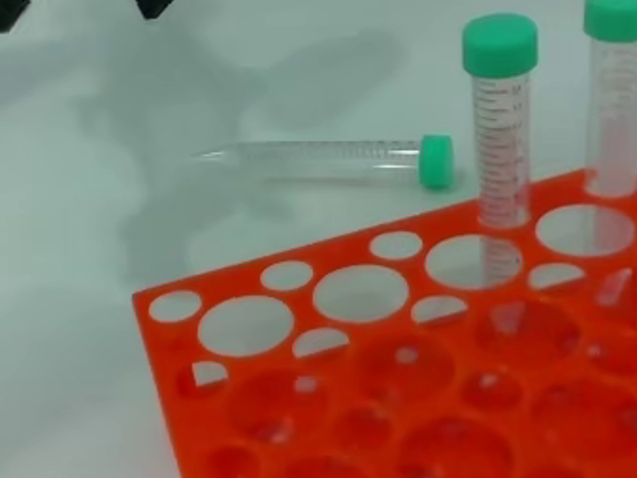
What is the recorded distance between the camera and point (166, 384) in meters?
0.332

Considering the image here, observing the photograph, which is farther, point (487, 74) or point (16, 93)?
point (16, 93)

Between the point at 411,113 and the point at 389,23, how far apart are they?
10.0 cm

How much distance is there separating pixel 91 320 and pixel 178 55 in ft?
0.738

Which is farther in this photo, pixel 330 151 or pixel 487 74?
pixel 330 151

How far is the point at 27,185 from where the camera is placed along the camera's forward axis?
21.11 inches

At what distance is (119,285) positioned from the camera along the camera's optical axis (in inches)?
18.43

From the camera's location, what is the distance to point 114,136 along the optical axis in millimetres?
566

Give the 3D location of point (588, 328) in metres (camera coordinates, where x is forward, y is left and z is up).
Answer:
(0.339, -0.078, -0.026)

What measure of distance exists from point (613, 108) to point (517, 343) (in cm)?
8.1

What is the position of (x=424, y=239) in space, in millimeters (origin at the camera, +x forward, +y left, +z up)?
(373, -34, 0)

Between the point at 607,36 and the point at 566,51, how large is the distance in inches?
9.67

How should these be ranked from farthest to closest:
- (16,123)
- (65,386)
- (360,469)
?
(16,123)
(65,386)
(360,469)

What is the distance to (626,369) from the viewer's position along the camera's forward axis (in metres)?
0.334

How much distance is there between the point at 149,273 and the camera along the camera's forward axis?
47.2 cm

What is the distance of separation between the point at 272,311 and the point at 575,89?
0.213 meters

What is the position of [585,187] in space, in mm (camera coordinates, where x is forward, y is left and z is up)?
(384, -88, 17)

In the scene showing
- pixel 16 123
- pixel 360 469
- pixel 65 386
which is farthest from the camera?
pixel 16 123

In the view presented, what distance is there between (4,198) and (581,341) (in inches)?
11.78

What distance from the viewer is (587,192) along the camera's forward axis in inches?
15.09

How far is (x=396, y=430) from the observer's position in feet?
1.013

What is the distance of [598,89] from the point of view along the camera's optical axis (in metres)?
0.364

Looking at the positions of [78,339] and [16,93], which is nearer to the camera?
[78,339]
